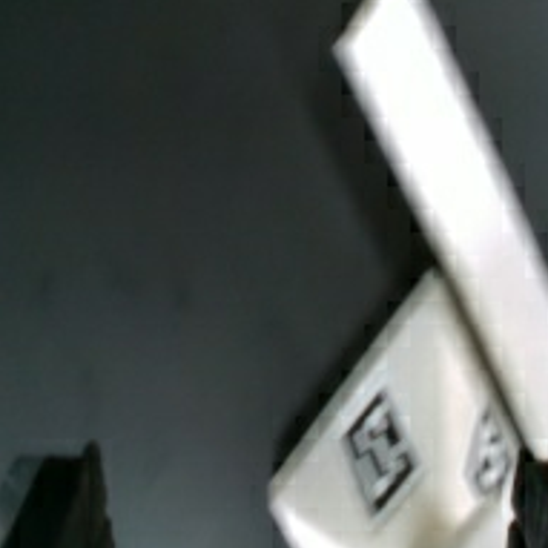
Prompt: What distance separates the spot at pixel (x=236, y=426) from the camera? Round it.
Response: 0.19 m

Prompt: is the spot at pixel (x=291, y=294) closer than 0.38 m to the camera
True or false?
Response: True

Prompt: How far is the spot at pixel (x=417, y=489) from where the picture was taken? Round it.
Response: 0.17 m

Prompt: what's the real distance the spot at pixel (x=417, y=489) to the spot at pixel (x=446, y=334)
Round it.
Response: 0.03 m

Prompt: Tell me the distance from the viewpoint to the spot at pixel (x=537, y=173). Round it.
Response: 0.18 m

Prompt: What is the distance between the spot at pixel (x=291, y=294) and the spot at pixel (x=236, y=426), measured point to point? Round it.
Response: 0.04 m

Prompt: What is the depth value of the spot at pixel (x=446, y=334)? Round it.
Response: 0.17 m

